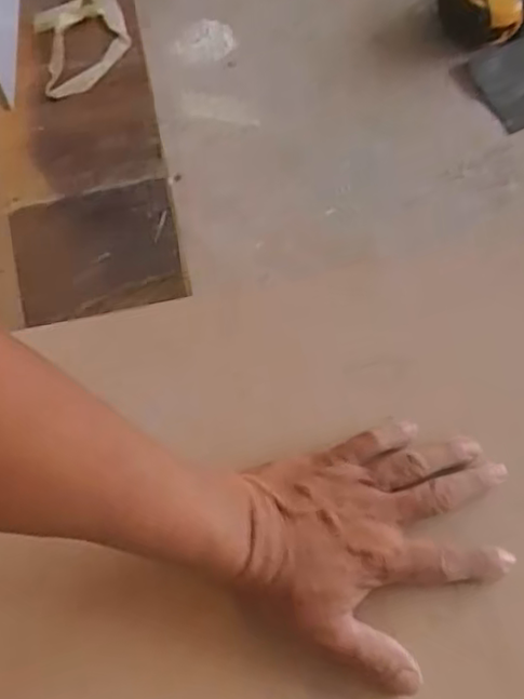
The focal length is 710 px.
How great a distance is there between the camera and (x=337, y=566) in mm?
413

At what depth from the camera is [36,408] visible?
0.922 ft

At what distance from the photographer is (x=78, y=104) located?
59.91 inches

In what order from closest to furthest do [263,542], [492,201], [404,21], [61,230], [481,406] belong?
[263,542]
[481,406]
[492,201]
[404,21]
[61,230]

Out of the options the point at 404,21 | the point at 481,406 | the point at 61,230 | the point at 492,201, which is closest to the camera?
the point at 481,406

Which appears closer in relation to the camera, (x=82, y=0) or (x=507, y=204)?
(x=507, y=204)

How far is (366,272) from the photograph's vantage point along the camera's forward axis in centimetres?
54.0

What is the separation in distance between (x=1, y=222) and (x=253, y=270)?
1094 mm

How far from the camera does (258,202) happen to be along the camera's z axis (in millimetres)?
567

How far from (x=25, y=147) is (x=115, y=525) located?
1.351m

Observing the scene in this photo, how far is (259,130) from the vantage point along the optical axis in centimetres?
58.8

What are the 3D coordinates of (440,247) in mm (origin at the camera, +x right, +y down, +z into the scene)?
(139, -79, 551)

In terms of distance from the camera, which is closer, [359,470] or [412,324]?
[359,470]

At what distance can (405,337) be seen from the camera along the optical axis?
0.512 metres

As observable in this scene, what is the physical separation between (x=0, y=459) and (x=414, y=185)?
1.347 ft

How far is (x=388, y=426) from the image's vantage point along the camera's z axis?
1.560 ft

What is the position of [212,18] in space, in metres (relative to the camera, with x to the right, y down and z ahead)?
(-0.044, -0.297, 0.629)

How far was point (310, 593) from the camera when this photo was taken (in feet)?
1.337

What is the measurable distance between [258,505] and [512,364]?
21.8cm

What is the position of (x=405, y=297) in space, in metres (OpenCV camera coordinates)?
(0.108, -0.039, 0.530)

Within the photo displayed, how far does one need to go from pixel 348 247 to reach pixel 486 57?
21.4 centimetres
